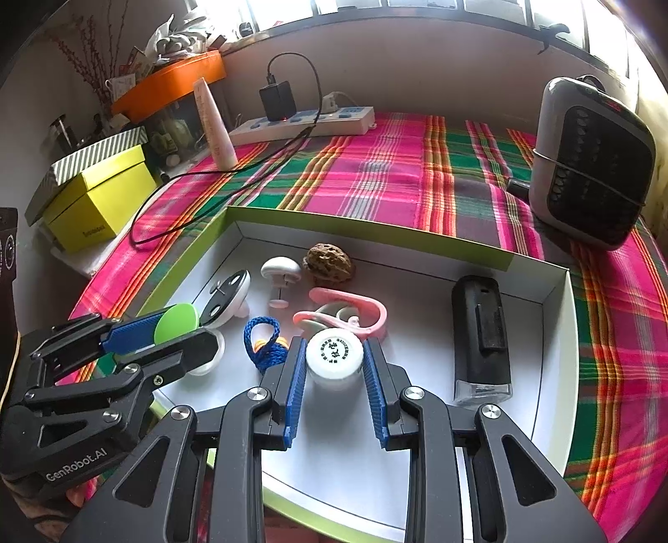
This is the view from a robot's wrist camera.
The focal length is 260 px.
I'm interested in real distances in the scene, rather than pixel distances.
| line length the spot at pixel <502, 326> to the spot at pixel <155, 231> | 357 millimetres |
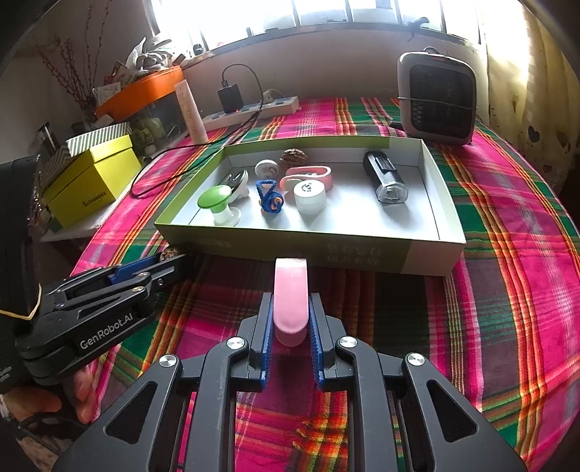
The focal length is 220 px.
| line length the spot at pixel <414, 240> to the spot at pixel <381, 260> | 27 millimetres |
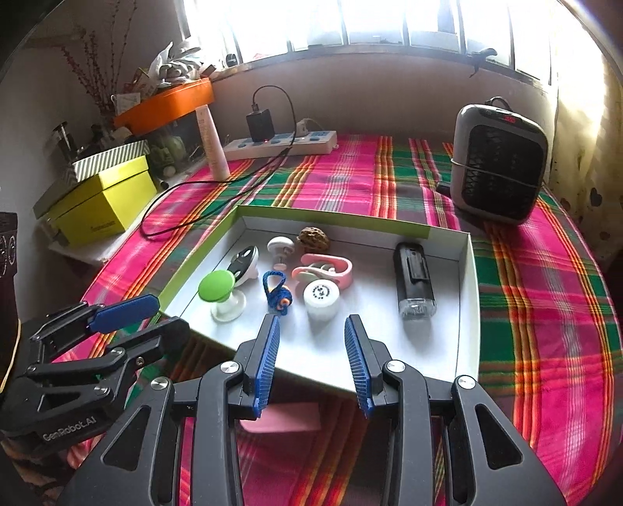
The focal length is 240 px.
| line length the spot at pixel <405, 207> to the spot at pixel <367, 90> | 363 millimetres |
